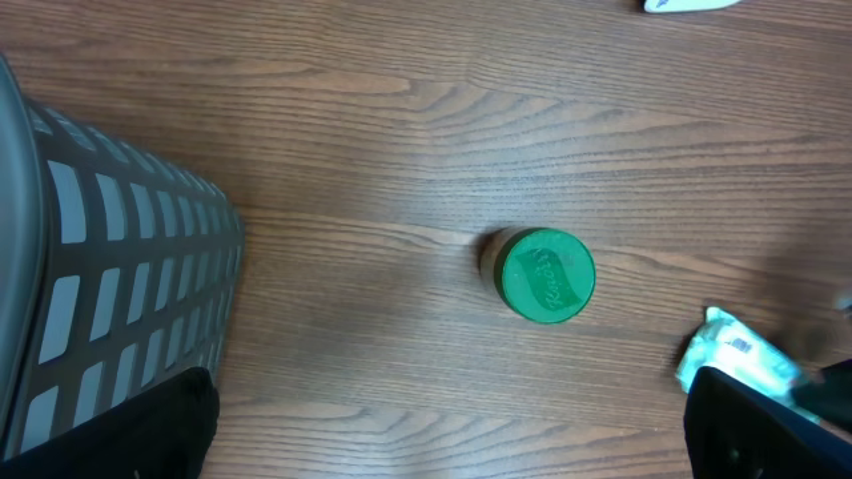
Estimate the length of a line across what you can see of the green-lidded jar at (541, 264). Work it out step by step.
True span: about 6.3 cm
Edges: (517, 313), (559, 230)
Apparent span = sqrt((559 - 517)^2 + (313 - 230)^2) = 93 px
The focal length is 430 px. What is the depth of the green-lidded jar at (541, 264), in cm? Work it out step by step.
Depth = focal length * true span / apparent span = 430 * 6.3 / 93 = 29.1 cm
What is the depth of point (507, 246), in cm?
30.2
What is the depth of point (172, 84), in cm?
35.4
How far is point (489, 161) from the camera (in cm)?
37.2
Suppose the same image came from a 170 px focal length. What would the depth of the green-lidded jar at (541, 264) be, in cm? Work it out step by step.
Depth = focal length * true span / apparent span = 170 * 6.3 / 93 = 11.5 cm
